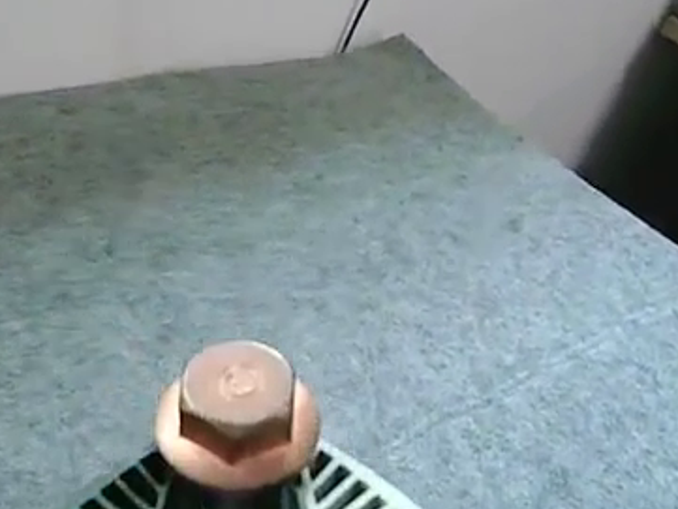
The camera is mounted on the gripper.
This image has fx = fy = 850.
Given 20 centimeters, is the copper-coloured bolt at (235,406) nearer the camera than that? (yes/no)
yes
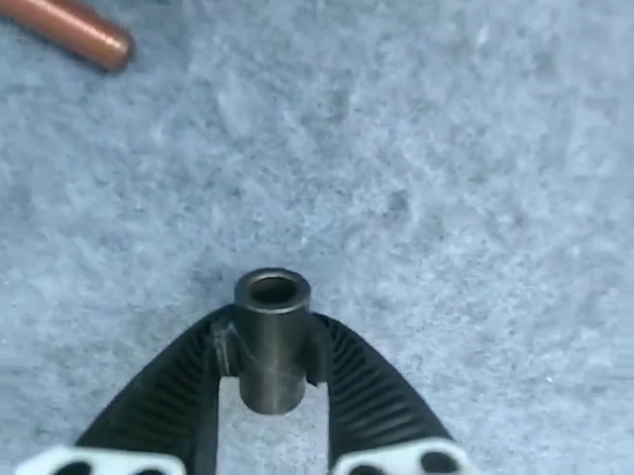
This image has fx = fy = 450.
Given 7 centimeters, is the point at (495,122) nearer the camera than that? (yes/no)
no
